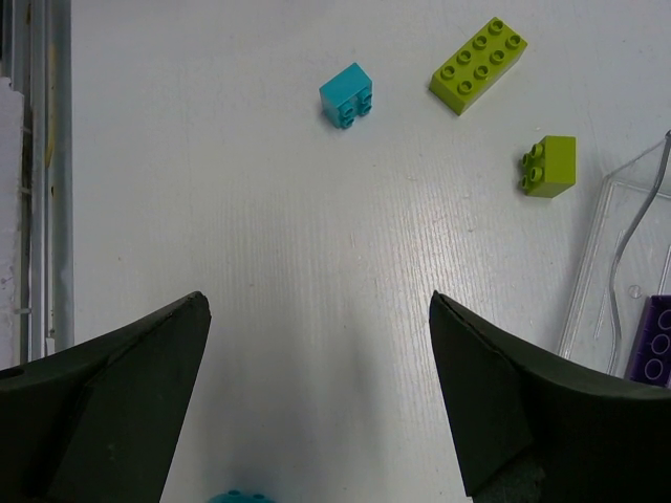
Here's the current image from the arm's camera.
In top-left-origin pixel coordinates, is the y of the shorter lime green brick at pixel <548, 165> minus the y of the purple brick at pixel <651, 353> negative or positive?

negative

Is it accurate to tell a viewer of this photo that the purple brick at pixel <651, 353> sits on the right side of the shorter lime green brick at pixel <548, 165>?

yes

